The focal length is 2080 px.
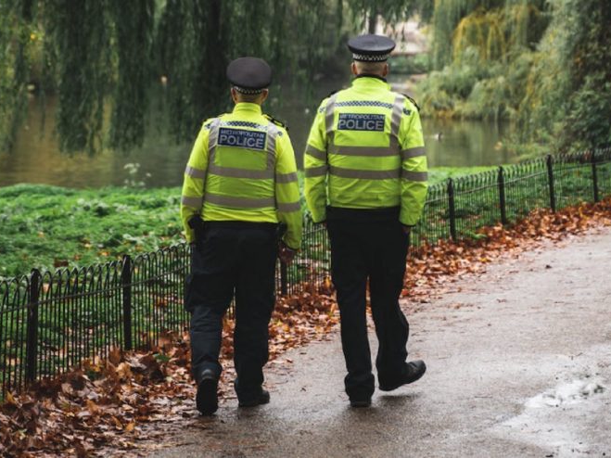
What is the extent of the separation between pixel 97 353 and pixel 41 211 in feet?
54.4

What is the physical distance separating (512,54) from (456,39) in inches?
124

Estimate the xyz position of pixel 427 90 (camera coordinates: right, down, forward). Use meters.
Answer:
(4.24, -4.81, 71.99)

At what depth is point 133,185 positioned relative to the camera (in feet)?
162

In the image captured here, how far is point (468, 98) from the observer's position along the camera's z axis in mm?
67170

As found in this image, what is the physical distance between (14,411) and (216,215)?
1618 mm

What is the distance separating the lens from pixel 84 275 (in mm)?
14490

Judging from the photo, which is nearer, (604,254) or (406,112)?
(406,112)

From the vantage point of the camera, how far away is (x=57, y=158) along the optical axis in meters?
66.7

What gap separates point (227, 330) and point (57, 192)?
81.4 ft

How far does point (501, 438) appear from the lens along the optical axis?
10458 mm

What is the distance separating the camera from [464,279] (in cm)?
2179

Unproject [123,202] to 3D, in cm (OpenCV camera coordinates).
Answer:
(-303, -44, 3460)

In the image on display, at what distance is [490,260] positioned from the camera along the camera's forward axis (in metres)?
24.0

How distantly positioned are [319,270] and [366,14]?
6.48 meters

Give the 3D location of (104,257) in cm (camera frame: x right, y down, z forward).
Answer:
(-218, 31, 2248)

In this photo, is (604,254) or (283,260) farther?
(604,254)

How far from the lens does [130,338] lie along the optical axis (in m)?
15.3

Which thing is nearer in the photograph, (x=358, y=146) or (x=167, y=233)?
(x=358, y=146)

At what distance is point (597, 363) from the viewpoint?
13408 millimetres

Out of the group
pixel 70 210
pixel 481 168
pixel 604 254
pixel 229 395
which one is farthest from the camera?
pixel 481 168

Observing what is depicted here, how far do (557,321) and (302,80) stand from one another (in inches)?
500

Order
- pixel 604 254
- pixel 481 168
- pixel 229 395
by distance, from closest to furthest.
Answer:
1. pixel 229 395
2. pixel 604 254
3. pixel 481 168
